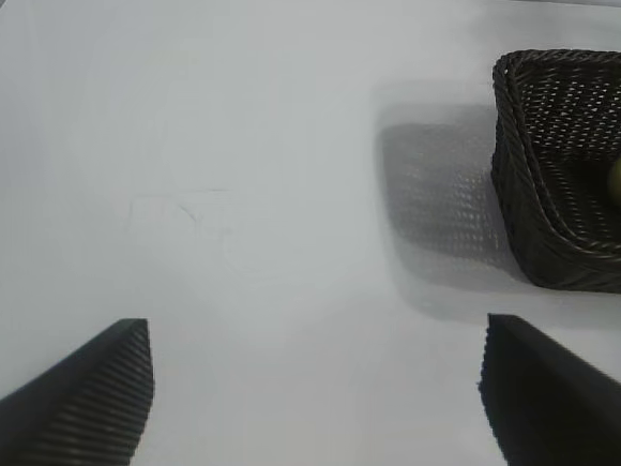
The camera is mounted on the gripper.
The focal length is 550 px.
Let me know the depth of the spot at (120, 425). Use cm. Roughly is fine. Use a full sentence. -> The distance between the camera and the spot at (120, 425) comes out to 10 cm.
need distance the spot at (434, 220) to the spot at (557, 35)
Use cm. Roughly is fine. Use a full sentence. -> Between the spot at (434, 220) and the spot at (557, 35), the distance is 33 cm.
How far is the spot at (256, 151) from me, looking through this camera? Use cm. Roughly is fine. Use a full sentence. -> In camera coordinates, the spot at (256, 151) has a depth of 49 cm.
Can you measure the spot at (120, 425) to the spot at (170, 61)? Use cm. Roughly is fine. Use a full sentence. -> Measured point to point, the spot at (120, 425) and the spot at (170, 61) are 50 cm apart.
